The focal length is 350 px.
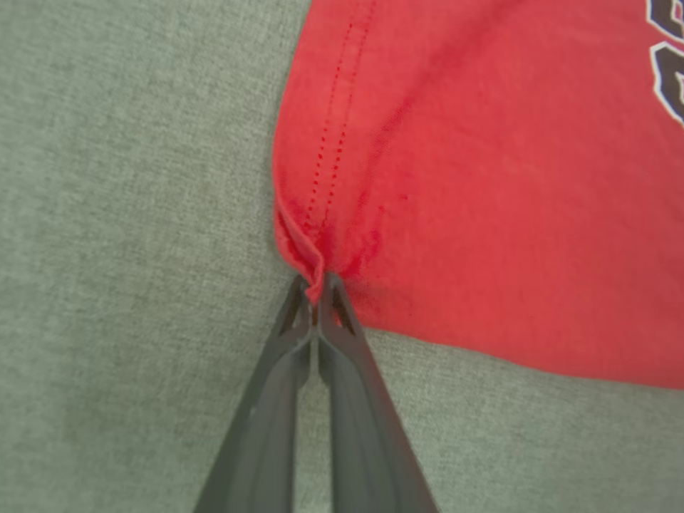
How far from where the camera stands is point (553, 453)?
11.9cm

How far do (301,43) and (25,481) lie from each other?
131 mm

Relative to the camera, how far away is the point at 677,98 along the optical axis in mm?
145

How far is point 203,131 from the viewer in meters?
0.08

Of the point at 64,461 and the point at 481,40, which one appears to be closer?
the point at 64,461

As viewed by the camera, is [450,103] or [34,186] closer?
[34,186]

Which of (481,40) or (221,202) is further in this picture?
(481,40)

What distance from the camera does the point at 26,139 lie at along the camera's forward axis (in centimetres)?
7.1

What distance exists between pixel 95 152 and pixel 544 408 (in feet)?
0.49

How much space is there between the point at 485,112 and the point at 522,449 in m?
0.11

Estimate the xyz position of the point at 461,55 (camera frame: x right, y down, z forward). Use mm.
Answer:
(38, -64, 111)

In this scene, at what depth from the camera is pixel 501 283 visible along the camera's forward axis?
112 millimetres

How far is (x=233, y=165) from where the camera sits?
0.09m

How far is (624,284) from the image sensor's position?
0.414 feet

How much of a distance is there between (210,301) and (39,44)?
0.243 feet

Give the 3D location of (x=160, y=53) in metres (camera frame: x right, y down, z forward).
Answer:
(-0.045, -0.051, 0.081)

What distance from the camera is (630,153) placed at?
0.13 metres
